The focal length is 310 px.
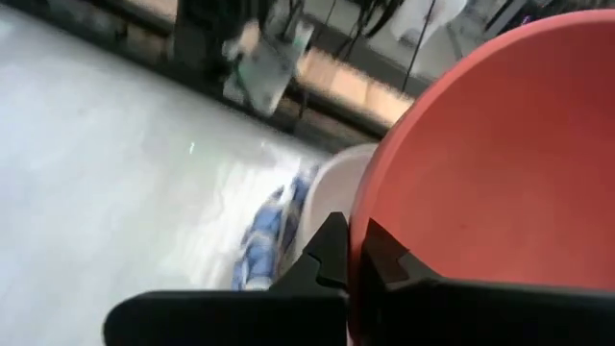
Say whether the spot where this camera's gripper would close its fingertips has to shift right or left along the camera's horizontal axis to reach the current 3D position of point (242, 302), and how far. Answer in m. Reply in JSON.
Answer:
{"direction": "left", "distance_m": 0.018}

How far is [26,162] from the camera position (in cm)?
21.1

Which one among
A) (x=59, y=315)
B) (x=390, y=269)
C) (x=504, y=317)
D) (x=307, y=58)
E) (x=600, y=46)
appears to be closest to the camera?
(x=504, y=317)

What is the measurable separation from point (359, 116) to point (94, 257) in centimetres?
26.2

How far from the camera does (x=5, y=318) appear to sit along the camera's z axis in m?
0.172

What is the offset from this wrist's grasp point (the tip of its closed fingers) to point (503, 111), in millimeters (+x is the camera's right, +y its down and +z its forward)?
(64, -42, 9)

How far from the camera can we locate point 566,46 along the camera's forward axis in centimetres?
10.3

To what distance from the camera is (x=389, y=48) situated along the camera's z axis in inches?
97.97

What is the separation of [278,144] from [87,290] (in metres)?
0.184

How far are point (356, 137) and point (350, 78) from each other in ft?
0.431

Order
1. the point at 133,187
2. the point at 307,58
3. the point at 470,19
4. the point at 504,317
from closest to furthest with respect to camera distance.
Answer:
1. the point at 504,317
2. the point at 133,187
3. the point at 307,58
4. the point at 470,19

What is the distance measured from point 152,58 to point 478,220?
28.4cm

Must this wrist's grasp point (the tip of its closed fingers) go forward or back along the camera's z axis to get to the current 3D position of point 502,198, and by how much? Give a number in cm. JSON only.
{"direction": "forward", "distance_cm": 2.5}

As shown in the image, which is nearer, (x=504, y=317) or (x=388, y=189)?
(x=504, y=317)

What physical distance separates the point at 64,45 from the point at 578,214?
0.386m

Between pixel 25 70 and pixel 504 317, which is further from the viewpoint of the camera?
pixel 25 70

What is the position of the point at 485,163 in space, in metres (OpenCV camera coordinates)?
(0.073, -0.004, 0.128)

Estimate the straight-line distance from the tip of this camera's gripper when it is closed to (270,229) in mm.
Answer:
79

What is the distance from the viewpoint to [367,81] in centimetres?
43.2

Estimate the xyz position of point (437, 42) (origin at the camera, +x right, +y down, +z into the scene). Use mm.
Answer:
(1253, -1293, 3041)

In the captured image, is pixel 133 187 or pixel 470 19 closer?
pixel 133 187

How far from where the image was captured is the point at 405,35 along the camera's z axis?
8.688ft

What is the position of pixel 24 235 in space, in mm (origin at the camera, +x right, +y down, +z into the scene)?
(-179, 39, 191)

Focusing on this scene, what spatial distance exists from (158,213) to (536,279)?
23.4 cm

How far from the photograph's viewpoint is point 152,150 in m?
0.250

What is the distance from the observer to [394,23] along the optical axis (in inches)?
103.89

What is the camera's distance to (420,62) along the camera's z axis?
2.564 metres
